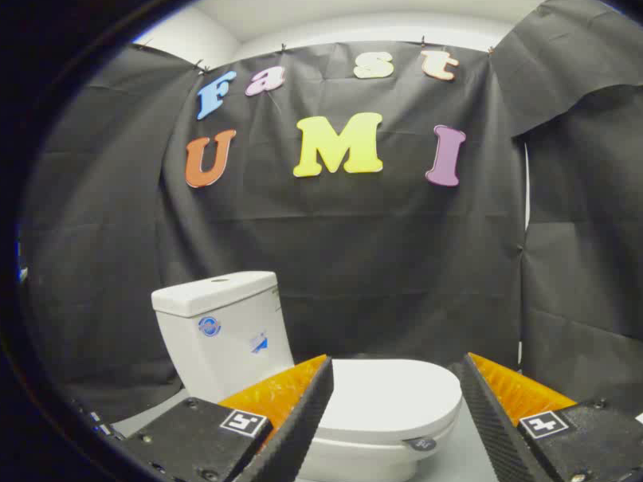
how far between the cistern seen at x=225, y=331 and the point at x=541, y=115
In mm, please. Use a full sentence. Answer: Measured in 3D, the distance from the cistern seen at x=225, y=331 to the point at x=541, y=115 is 1215 mm.
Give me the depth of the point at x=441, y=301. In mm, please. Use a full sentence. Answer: The camera sees the point at x=441, y=301 at a depth of 1028 mm.
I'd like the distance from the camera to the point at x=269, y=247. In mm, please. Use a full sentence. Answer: From the lens, the point at x=269, y=247 is about 1154 mm away.
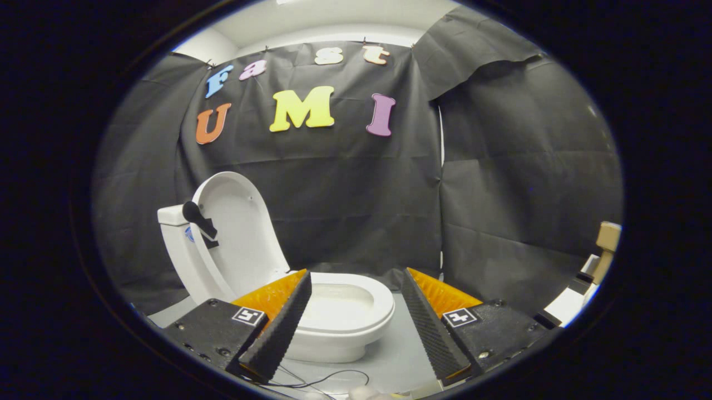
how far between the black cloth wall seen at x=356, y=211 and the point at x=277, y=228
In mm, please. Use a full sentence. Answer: Measured in 3D, the distance from the black cloth wall seen at x=356, y=211 to the point at x=277, y=228 is 515 mm.
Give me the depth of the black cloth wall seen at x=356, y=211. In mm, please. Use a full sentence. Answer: The camera sees the black cloth wall seen at x=356, y=211 at a depth of 1063 mm.
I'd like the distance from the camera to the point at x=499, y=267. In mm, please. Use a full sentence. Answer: From the lens, the point at x=499, y=267 is about 502 mm away.
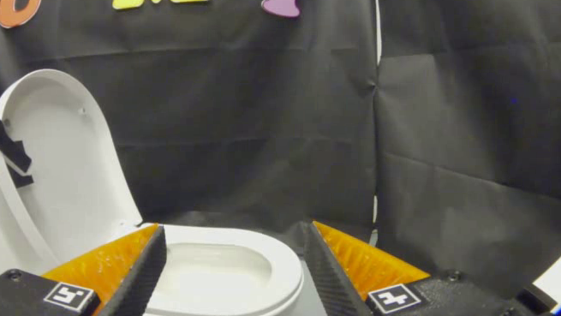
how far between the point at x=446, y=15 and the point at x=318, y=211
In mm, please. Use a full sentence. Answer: Measured in 3D, the distance from the point at x=446, y=15 to the point at x=318, y=211 is 956 mm.
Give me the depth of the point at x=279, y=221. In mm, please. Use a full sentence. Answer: The camera sees the point at x=279, y=221 at a depth of 1197 mm.
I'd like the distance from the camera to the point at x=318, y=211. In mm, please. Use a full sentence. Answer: From the lens, the point at x=318, y=211 is about 1153 mm away.
